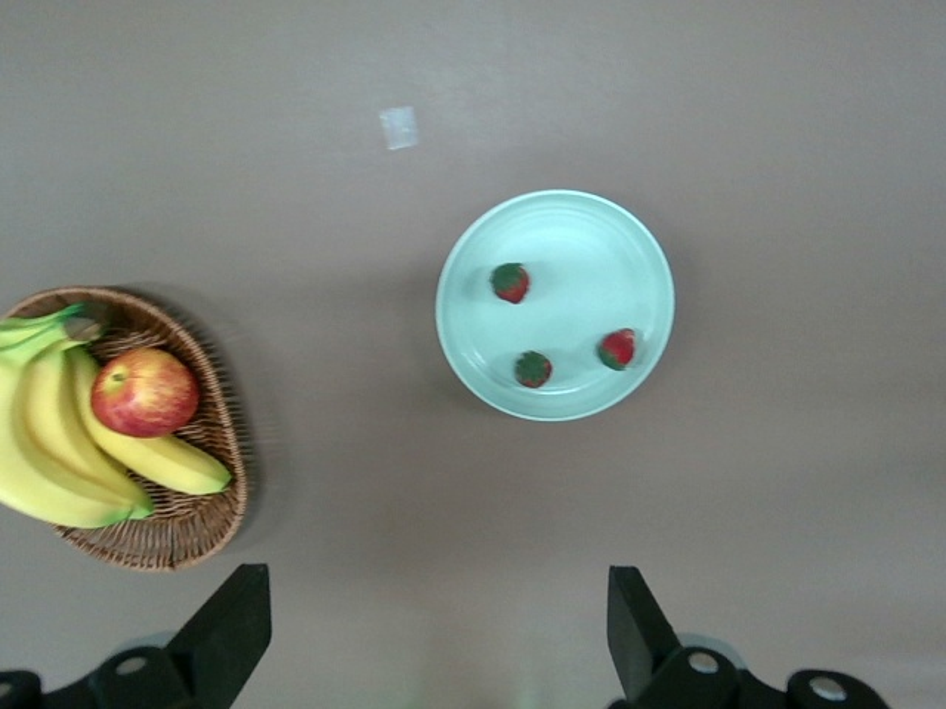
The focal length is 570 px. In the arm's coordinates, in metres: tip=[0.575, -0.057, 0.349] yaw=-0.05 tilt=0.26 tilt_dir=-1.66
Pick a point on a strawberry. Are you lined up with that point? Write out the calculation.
Strawberry: at (510, 279)
Spot straight below the gripper: (468, 294)
Error right in the image ~ 0.035 m
Error up in the image ~ 0.018 m
Image right, in the arm's axes = (cos(yaw), sin(yaw)) = (cos(-0.05), sin(-0.05)) = (0.999, -0.050)
Image up, in the arm's axes = (-sin(yaw), cos(yaw)) = (0.050, 0.999)
Move = error right * image right + error up * image up = 0.035 * (0.999, -0.050) + 0.018 * (0.050, 0.999) = (0.036, 0.016) m
New position = tip + move = (0.575, -0.057) + (0.036, 0.016) = (0.611, -0.041) m
Distance to move = sqrt(0.036**2 + 0.016**2) = 0.039 m
Lined up (within 0.02 m)? 0.039 >= 0.02, so no
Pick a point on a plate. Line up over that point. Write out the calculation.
Plate: at (596, 265)
Spot straight below the gripper: (468, 294)
Error right in the image ~ 0.109 m
Error up in the image ~ 0.023 m
Image right, in the arm's axes = (cos(yaw), sin(yaw)) = (cos(-0.05), sin(-0.05)) = (0.999, -0.050)
Image up, in the arm's axes = (-sin(yaw), cos(yaw)) = (0.050, 0.999)
Move = error right * image right + error up * image up = 0.109 * (0.999, -0.050) + 0.023 * (0.050, 0.999) = (0.110, 0.018) m
New position = tip + move = (0.575, -0.057) + (0.110, 0.018) = (0.685, -0.039) m
Distance to move = sqrt(0.110**2 + 0.018**2) = 0.111 m
Already lined up (within 0.02 m)? 0.111 >= 0.02, so no
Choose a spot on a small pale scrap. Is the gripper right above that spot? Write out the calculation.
Small pale scrap: at (399, 121)
Spot straight below the gripper: (468, 294)
Error right in the image ~ -0.051 m
Error up in the image ~ 0.139 m
Image right, in the arm's axes = (cos(yaw), sin(yaw)) = (cos(-0.05), sin(-0.05)) = (0.999, -0.050)
Image up, in the arm's axes = (-sin(yaw), cos(yaw)) = (0.050, 0.999)
Move = error right * image right + error up * image up = -0.051 * (0.999, -0.050) + 0.139 * (0.050, 0.999) = (-0.044, 0.141) m
New position = tip + move = (0.575, -0.057) + (-0.044, 0.141) = (0.531, 0.084) m
Distance to move = sqrt((-0.044)**2 + 0.141**2) = 0.148 m
Lined up (within 0.02 m)? 0.148 >= 0.02, so no
